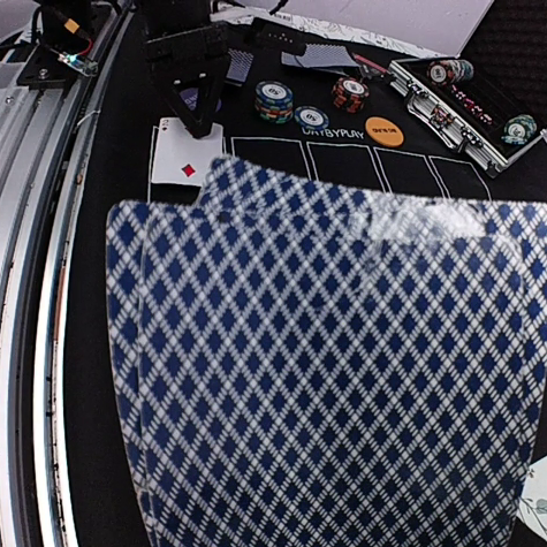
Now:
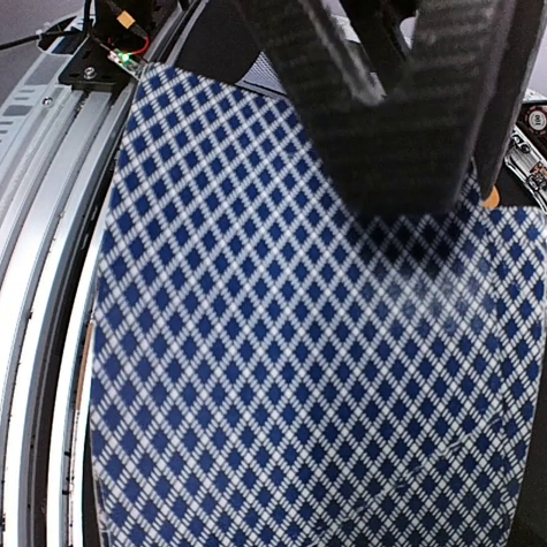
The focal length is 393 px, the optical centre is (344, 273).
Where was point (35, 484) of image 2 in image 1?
[22, 409]
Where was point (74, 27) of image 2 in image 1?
[23, 39]
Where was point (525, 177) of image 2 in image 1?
[427, 119]
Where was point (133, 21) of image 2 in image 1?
[77, 26]
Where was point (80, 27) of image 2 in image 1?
[28, 39]
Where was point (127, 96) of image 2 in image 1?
[76, 90]
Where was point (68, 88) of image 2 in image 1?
[26, 88]
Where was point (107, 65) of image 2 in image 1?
[57, 66]
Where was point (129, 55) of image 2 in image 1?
[76, 56]
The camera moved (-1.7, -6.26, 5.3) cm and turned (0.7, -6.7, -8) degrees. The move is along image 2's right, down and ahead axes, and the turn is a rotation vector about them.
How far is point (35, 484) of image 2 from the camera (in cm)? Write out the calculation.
Same point in image 1: (22, 409)
Lens distortion: too large to triangulate
Depth ≈ 16.0 cm
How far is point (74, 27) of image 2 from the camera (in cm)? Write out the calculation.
Same point in image 1: (23, 39)
Lens distortion: too large to triangulate
Depth ≈ 30.4 cm
